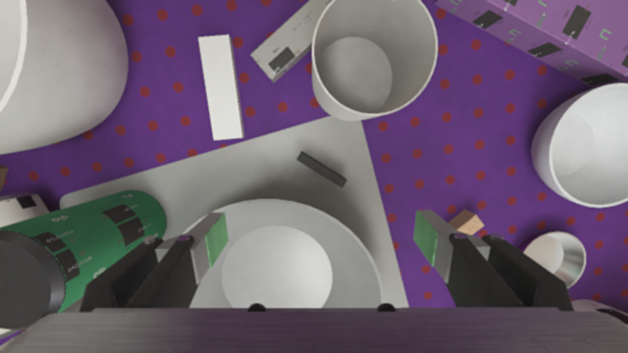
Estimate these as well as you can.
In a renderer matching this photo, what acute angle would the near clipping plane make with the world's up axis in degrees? ~81°.
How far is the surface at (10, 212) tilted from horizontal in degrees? ~74°.
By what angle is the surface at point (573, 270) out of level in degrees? ~62°.
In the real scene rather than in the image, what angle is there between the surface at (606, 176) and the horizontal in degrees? ~59°.
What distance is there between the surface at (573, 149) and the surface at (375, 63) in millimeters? ~230 millimetres.
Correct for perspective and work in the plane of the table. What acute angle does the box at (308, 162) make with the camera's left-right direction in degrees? ~32°.
